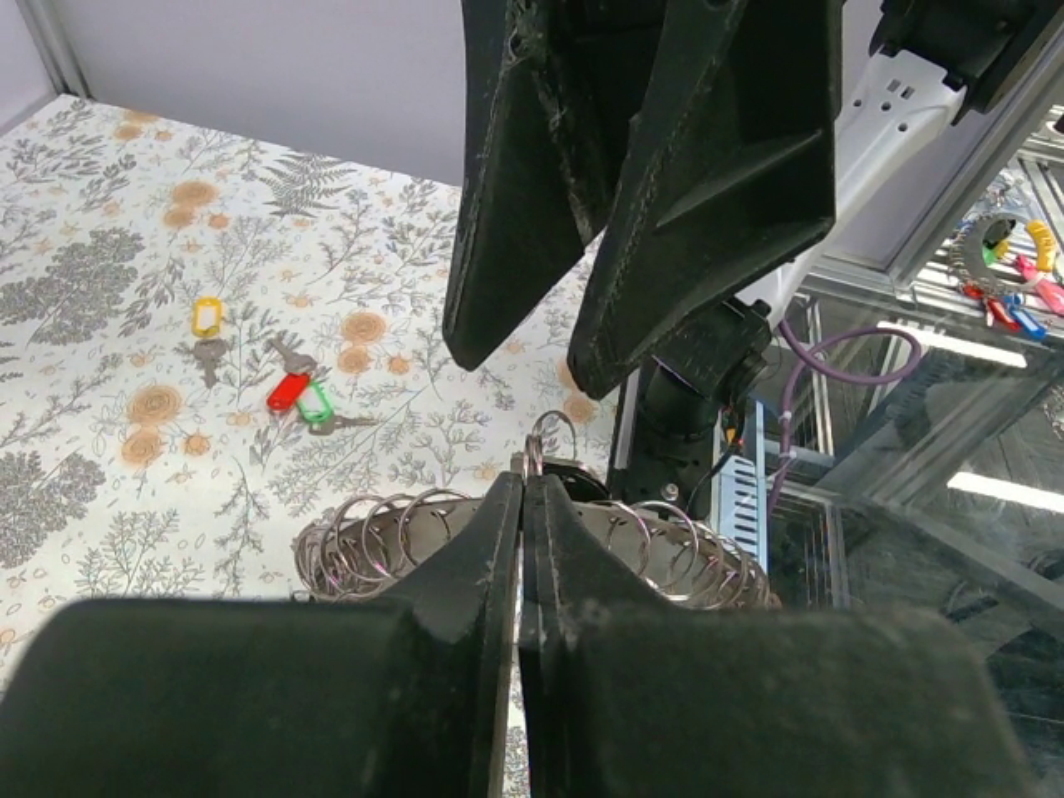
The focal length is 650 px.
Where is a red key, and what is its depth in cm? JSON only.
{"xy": [283, 399], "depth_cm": 52.7}
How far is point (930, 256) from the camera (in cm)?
72.4
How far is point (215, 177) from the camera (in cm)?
69.6
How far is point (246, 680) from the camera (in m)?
0.031
